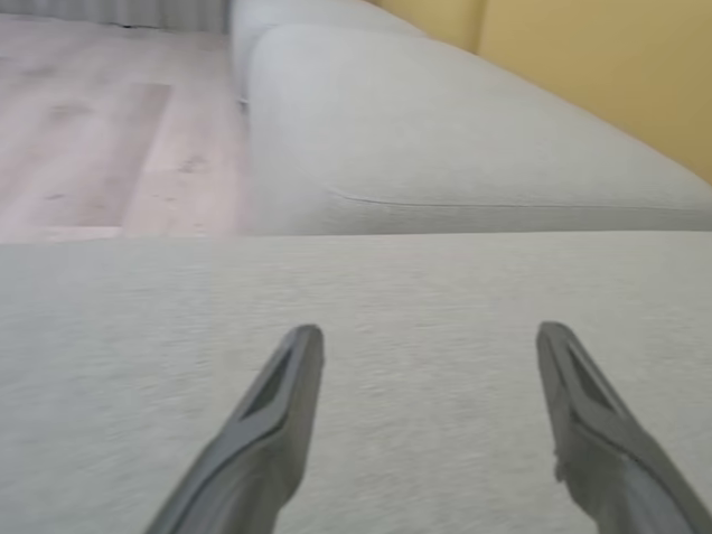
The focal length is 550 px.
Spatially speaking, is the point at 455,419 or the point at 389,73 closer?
the point at 455,419

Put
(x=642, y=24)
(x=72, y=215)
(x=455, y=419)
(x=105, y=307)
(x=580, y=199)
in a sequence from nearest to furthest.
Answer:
(x=455, y=419) < (x=105, y=307) < (x=580, y=199) < (x=642, y=24) < (x=72, y=215)

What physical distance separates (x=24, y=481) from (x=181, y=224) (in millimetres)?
1040

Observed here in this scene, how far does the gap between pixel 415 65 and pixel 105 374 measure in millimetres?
903

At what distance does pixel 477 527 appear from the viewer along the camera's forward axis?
16.5 centimetres

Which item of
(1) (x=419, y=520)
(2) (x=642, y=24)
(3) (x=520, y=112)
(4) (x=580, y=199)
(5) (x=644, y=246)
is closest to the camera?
(1) (x=419, y=520)

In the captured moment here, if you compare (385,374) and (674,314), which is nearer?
(385,374)

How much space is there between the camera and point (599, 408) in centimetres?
7.9

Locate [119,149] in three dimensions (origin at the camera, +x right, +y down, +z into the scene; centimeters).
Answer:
(-60.8, -30.3, 152.2)

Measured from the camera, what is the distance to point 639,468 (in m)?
0.068

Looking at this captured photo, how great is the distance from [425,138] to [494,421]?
468 mm

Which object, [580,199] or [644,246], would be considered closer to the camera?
[644,246]

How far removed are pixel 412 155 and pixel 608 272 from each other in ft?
0.988

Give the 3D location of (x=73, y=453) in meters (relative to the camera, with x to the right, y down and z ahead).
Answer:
(-0.092, 0.061, 0.187)

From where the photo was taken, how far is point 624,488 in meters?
0.067

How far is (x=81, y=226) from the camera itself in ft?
3.721

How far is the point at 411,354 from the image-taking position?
0.790 feet

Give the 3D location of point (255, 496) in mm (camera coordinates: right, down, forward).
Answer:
(-13, 31, 74)

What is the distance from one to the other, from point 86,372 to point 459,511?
15.1cm

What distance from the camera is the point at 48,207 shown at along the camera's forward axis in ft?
3.915

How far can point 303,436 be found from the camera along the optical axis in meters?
0.089

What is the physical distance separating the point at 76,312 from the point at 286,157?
1.398 ft

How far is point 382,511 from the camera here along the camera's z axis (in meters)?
0.169
